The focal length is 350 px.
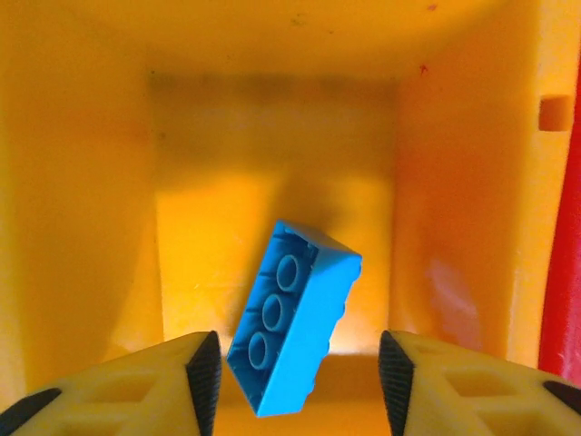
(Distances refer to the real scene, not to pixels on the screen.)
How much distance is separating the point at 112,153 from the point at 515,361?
0.12 m

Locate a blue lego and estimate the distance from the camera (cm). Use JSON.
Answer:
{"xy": [295, 318], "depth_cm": 11.4}

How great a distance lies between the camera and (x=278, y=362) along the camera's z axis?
11.7cm

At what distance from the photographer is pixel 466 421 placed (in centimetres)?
5.3

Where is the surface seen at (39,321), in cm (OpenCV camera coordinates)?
(-6.0, 2.4, 8.2)

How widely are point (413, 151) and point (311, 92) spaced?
1.81 inches

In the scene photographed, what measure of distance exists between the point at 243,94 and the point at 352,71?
0.04 m

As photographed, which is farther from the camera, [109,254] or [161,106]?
[161,106]

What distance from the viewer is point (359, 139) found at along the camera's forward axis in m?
0.14

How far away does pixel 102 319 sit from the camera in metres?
0.11

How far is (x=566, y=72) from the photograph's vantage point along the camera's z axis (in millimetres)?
68

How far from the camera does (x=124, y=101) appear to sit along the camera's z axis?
119 millimetres

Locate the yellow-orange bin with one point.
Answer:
(454, 227)

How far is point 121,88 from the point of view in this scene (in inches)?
4.55

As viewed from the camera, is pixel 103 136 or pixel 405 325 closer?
pixel 103 136

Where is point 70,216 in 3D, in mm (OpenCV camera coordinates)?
(-59, -1, 93)

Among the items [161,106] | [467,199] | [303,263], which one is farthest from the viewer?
[161,106]

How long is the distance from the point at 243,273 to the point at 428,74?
102mm

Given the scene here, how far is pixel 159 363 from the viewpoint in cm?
7.2
